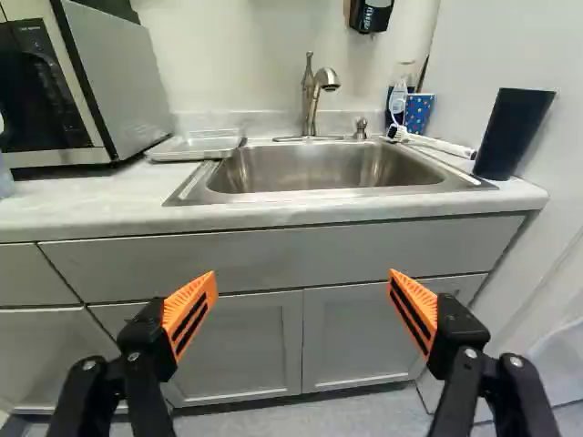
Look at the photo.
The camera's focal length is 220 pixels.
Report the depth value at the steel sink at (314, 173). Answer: Roughly 31.6 in.
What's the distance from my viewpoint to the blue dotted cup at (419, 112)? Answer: Roughly 28.0 in.
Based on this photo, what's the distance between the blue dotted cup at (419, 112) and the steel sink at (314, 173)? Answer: Roughly 15.5 in.
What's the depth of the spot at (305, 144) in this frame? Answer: Roughly 30.0 in.
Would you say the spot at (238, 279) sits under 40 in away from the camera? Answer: Yes.
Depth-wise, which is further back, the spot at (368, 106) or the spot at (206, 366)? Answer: The spot at (368, 106).
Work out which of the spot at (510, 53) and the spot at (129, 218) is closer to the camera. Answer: The spot at (129, 218).
